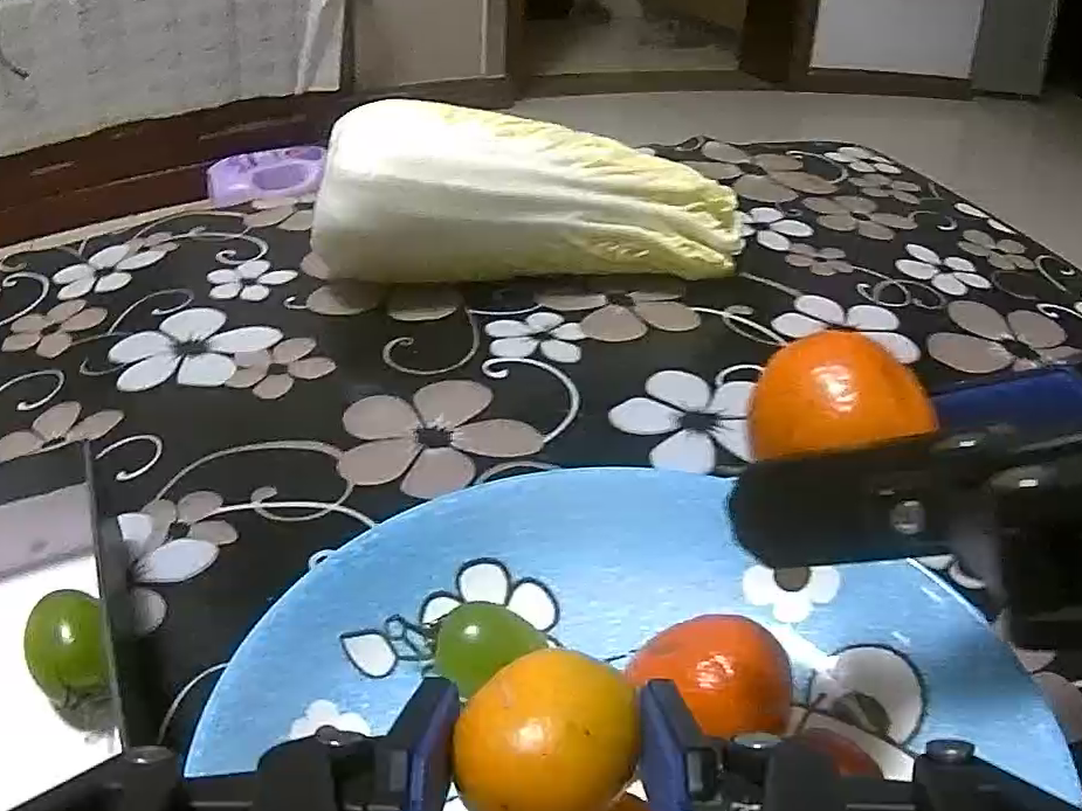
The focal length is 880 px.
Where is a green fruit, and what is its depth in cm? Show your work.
Pixel: (477, 640)
Endpoints: (436, 669), (518, 616)
Apparent size = sqrt((518 - 436)^2 + (669 - 616)^2) = 98 px
True size: about 2.4 cm
Depth = focal length * true size / apparent size = 880 * 2.4 / 98 = 21.6 cm
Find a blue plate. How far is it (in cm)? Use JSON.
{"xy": [600, 556], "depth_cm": 24.8}
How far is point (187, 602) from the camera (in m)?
0.246
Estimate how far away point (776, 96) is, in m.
2.415
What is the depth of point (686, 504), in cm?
24.8
